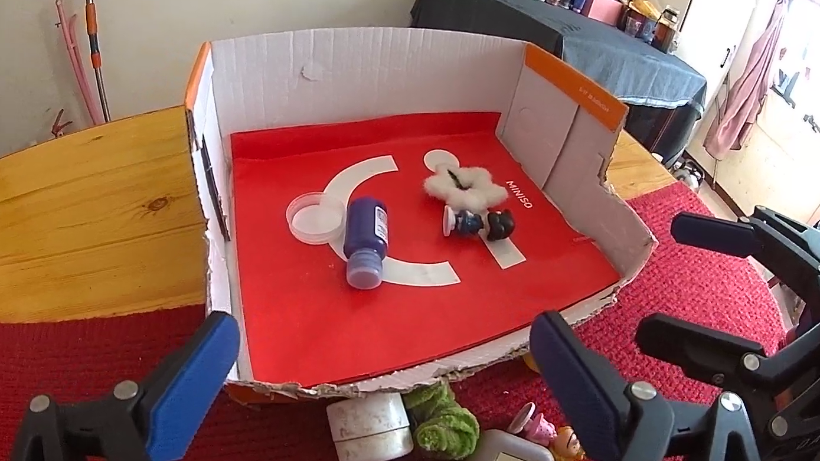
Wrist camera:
**Question:** What should the robot do to move the torn cardboard box at pixel <359, 67> to where the blue plastic bottle at pixel <363, 241> is? Give the distances along the camera's left/right, up/down and forward/back.
**Answer:** 7 millimeters right, 132 millimeters down, 61 millimeters back

**Question:** Is the blue plastic bottle small enough across to fit between gripper fingers set to 40 millimeters? (Y/N)
**Answer:** Y

